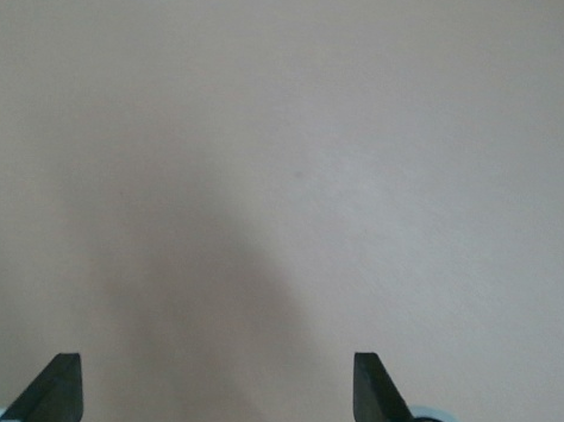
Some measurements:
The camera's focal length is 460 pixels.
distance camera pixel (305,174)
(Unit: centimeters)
33.1 cm

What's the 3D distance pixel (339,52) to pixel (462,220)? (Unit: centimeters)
14.7 cm

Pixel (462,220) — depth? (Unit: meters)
0.327 m

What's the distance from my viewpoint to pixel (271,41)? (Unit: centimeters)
33.6 cm

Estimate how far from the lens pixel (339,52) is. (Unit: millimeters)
334 mm

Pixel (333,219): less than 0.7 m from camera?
yes

